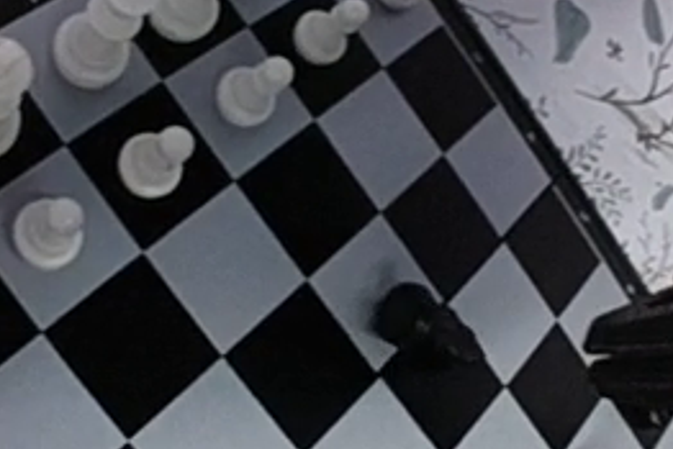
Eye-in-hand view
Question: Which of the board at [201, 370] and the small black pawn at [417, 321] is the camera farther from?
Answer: The small black pawn.

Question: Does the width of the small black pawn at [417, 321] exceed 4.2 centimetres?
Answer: Nope.

